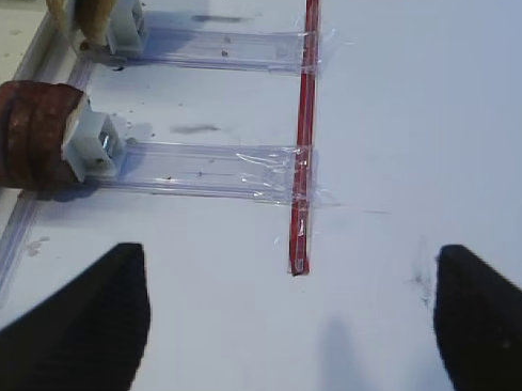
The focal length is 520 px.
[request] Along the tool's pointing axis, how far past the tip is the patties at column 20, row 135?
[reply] Approximately 163 mm.
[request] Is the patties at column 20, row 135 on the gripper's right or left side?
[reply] The answer is left.
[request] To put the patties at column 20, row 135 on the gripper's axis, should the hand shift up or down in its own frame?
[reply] Move the gripper down.
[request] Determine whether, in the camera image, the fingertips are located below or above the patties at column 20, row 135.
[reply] The fingertips appear below the patties at column 20, row 135 in the camera image.
